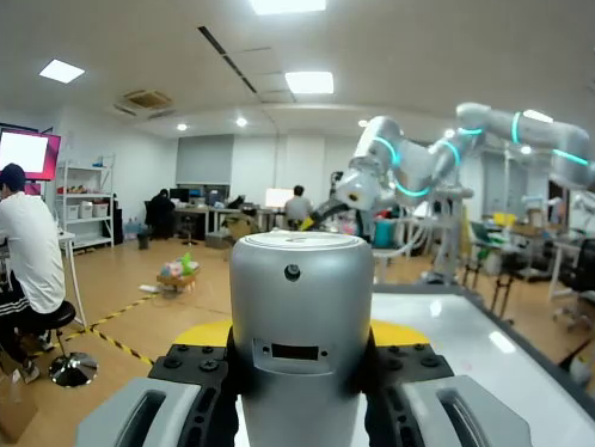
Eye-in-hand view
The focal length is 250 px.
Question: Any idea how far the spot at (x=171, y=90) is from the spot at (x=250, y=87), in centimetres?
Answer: About 122.8 centimetres.

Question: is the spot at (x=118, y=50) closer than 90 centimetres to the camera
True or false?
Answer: False.

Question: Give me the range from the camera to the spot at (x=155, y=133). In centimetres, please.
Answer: About 490.0 centimetres.

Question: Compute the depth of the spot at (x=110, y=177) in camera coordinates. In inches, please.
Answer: About 153.5 inches.

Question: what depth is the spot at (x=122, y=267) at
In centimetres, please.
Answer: About 291.4 centimetres.

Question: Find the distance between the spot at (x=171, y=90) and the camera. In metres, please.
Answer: About 3.076 metres.

